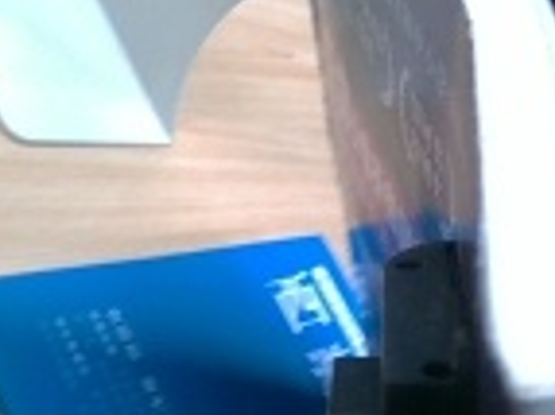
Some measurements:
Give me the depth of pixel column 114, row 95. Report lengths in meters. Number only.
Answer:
0.399
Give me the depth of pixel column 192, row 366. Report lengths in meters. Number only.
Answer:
0.277
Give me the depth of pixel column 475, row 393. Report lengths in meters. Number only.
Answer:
0.073
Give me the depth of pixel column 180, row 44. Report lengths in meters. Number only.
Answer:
0.400
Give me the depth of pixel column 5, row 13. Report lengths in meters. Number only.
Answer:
0.381
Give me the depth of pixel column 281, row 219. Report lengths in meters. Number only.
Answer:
0.442
